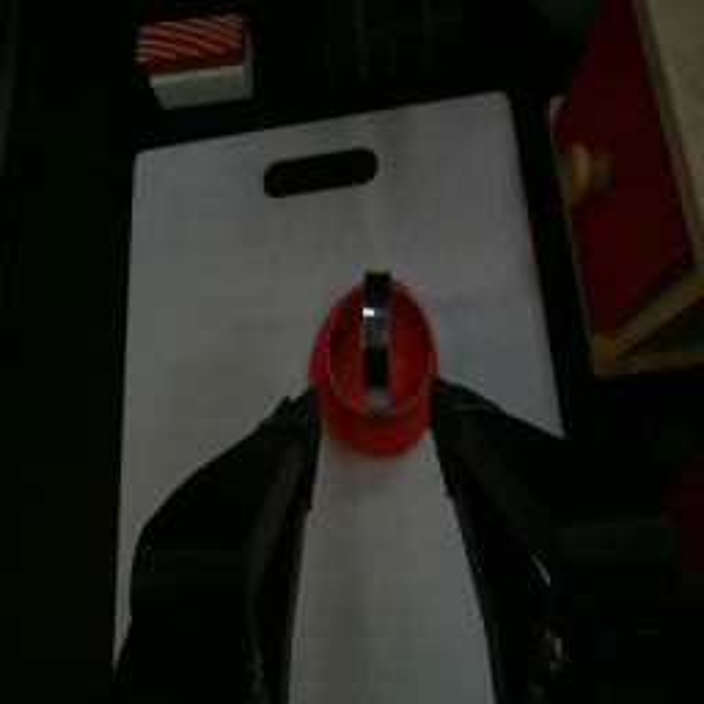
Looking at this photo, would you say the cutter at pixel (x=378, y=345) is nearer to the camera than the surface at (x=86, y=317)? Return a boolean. True
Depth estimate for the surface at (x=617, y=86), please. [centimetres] 22.0 centimetres.
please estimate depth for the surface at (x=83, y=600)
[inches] 10.5 inches.
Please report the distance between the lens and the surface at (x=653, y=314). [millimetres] 216 millimetres.
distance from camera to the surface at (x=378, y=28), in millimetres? 296 millimetres.
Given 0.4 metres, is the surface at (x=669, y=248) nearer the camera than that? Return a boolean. True
